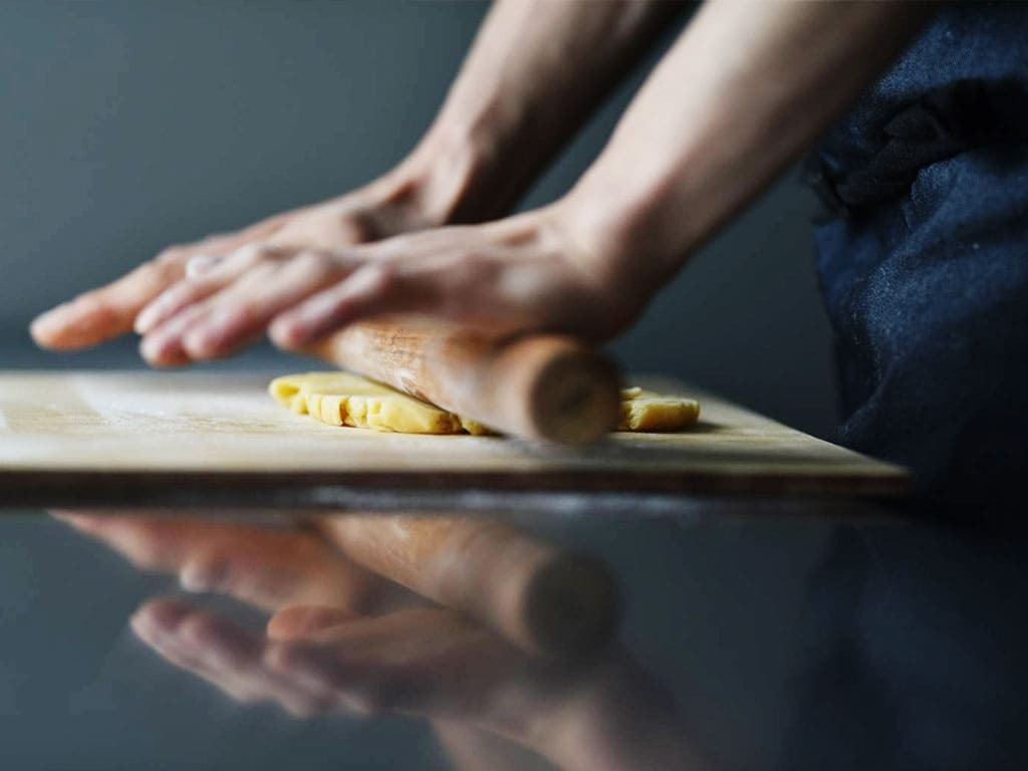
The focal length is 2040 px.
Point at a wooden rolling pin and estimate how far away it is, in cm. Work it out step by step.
Position in the image: (487, 374)
Endpoints: (317, 343), (616, 405)
Apparent size = sqrt((616 - 317)^2 + (405 - 343)^2) = 305 px
Physical size ≈ 10.3 cm
Depth = focal length * physical size / apparent size = 2040 * 10.3 / 305 = 68.9 cm
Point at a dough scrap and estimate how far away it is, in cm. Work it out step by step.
Position in the image: (432, 419)
Endpoints: (268, 391), (697, 416)
Apparent size = sqrt((697 - 268)^2 + (416 - 391)^2) = 430 px
Physical size ≈ 17.2 cm
Depth = focal length * physical size / apparent size = 2040 * 17.2 / 430 = 81.6 cm
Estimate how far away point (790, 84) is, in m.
0.659
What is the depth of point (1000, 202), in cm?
78.2
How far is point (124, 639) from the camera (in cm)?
52.5
